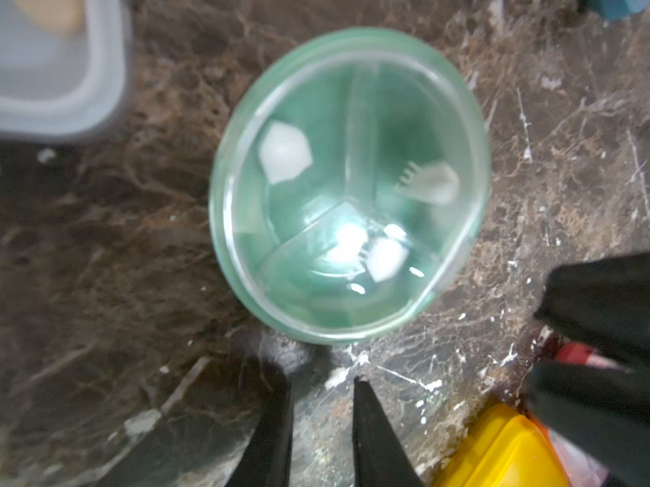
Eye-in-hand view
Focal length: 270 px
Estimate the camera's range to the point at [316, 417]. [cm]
10.5 cm
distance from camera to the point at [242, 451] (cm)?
9.4 cm
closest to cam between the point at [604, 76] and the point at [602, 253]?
The point at [604, 76]
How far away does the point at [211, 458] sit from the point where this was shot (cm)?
9.0 cm
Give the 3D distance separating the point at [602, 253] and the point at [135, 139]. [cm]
25.9 cm
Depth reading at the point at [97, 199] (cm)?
6.6 cm
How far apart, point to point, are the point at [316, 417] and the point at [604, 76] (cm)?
21.6 cm
